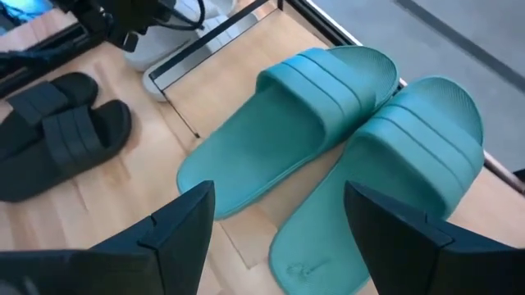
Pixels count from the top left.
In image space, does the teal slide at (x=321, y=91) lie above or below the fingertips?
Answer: above
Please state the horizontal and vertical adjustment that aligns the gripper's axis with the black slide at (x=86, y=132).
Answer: left 11.9 inches / down 2.9 inches
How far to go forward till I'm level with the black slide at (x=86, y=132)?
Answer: 12.8 inches
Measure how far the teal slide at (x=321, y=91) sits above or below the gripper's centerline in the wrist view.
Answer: up 0.7 inches
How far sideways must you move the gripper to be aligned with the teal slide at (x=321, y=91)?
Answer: right 1.7 inches
